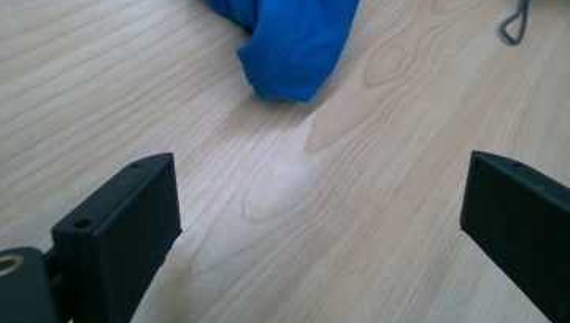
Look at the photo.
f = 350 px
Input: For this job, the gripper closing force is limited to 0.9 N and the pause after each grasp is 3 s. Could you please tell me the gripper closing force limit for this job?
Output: 0.9 N
Input: How far away does the spot at [183, 256] sit from the point where this was shot? [centimeters] Format: JSON
Output: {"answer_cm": 12.3}
Input: The spot at [183, 256] from the cloth at [281, 13], distance? [centimeters] Format: JSON
Output: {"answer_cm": 10.0}
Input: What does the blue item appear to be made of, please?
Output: It appears to be made of fabric.
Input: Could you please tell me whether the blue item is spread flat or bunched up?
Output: Bunched up
Input: Are the camera and the cloth at [281, 13] more than 30 centimetres apart? Format: JSON
Output: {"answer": false}
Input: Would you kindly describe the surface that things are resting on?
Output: It is a light-coloured surface with a wood-grain pattern.
